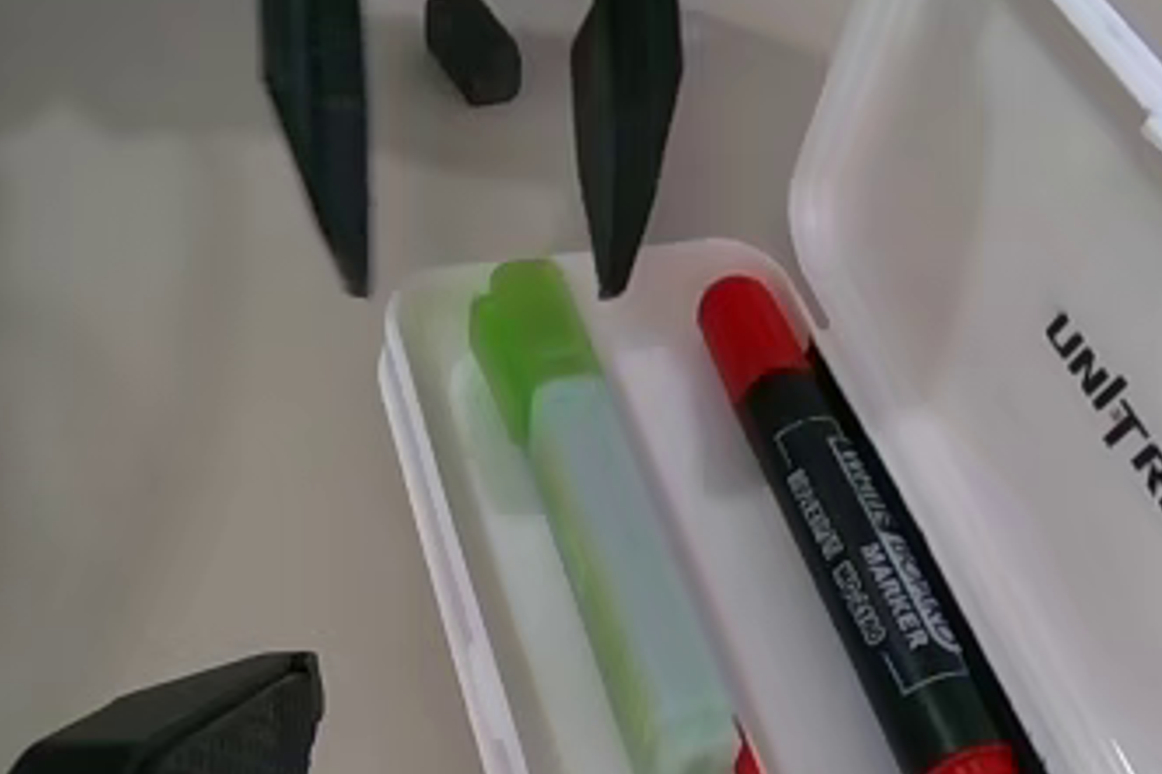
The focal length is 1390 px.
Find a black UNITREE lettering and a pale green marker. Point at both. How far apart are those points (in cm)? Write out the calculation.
Black UNITREE lettering: at (1104, 387), depth ≈ 22.1 cm
Pale green marker: at (530, 334), depth ≈ 27.1 cm
Difference in the image plane ≈ 9.8 cm
Depth difference = 27.1 - 22.1 = 5.0 cm
Straight-line distance = √(difference in the image plane² + depth difference²) = √(9.8² + 5.0²) = 11.0 cm
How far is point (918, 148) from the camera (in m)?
0.26
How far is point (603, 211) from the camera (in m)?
0.25
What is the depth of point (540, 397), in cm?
26.5
